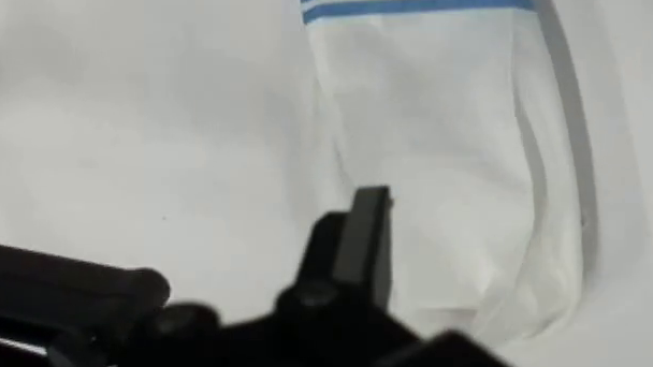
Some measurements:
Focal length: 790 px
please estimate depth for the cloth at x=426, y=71 Approximately 0.488 metres.
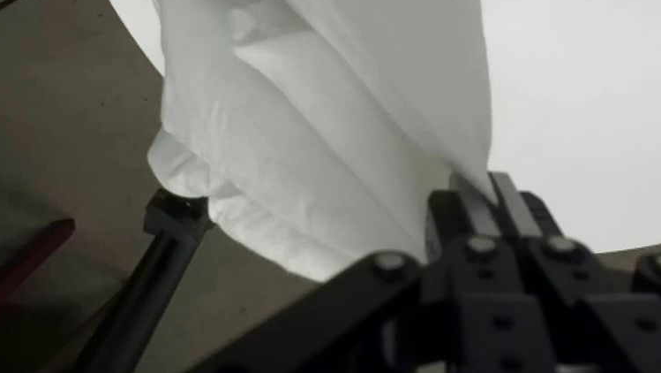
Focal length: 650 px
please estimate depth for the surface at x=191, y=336 Approximately 1.781 metres.
